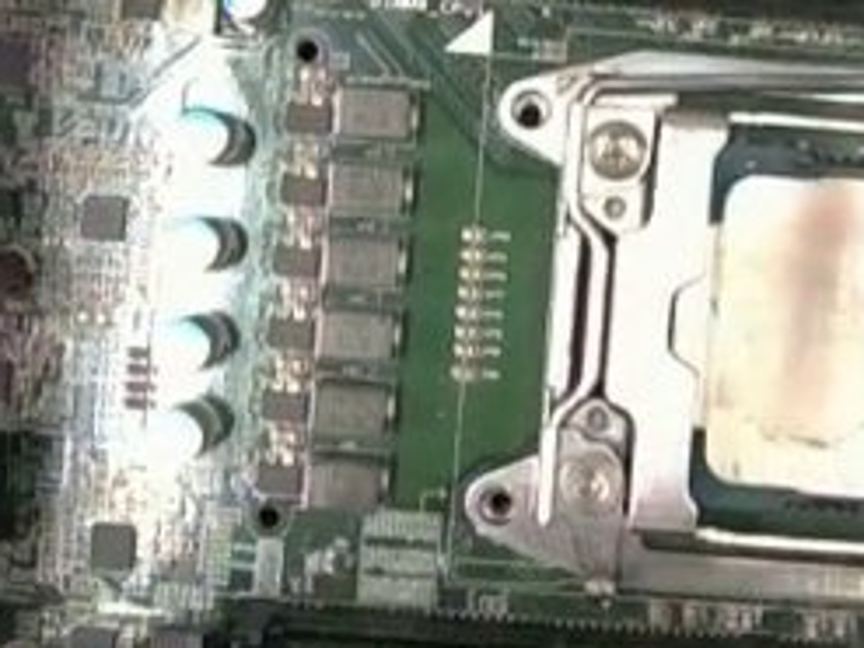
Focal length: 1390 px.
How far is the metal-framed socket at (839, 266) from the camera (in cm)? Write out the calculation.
Real span ≈ 7.5 cm
Edge pixels: (820, 600), (851, 79)
Span in pixels = √((851 - 820)² + (600 - 79)²) = 522 px
Depth = focal length · real span / span in pixels = 1390 · 7.5 / 522 = 20.0 cm
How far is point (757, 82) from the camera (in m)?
0.197
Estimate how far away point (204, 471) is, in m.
0.199
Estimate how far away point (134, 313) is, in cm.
19.9
